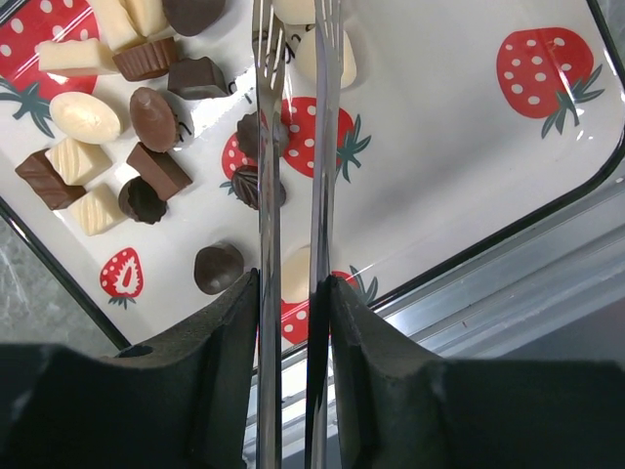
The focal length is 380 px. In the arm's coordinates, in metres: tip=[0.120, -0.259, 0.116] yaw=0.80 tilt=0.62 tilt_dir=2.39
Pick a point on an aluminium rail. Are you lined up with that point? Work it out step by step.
Aluminium rail: at (547, 283)
Spot straight below the gripper: (305, 222)
Error right in the picture ≈ 0.163 m
Error up in the picture ≈ -0.041 m
Picture right, in the arm's axes = (cos(yaw), sin(yaw)) = (cos(0.80), sin(0.80)) = (0.697, 0.717)
Picture up, in the arm's axes = (-sin(yaw), cos(yaw)) = (-0.717, 0.697)
Move = error right × picture right + error up × picture up = 0.163 × (0.697, 0.717) + (-0.041) × (-0.717, 0.697) = (0.143, 0.088) m
New position = tip + move = (0.120, -0.259) + (0.143, 0.088) = (0.263, -0.171) m
Length of the move = √(0.143² + 0.088²) = 0.168 m
Lined up (within 0.02 m)? 0.168 ≥ 0.02, so no
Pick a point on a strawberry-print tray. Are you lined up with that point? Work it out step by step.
Strawberry-print tray: at (469, 147)
Spot straight below the gripper: (305, 222)
Error right in the picture ≈ 0.099 m
Error up in the picture ≈ 0.049 m
Picture right, in the arm's axes = (cos(yaw), sin(yaw)) = (cos(0.80), sin(0.80)) = (0.697, 0.717)
Picture up, in the arm's axes = (-sin(yaw), cos(yaw)) = (-0.717, 0.697)
Move = error right × picture right + error up × picture up = 0.099 × (0.697, 0.717) + 0.049 × (-0.717, 0.697) = (0.034, 0.105) m
New position = tip + move = (0.120, -0.259) + (0.034, 0.105) = (0.154, -0.154) m
Length of the move = √(0.034² + 0.105²) = 0.110 m
Lined up (within 0.02 m)? 0.110 ≥ 0.02, so no
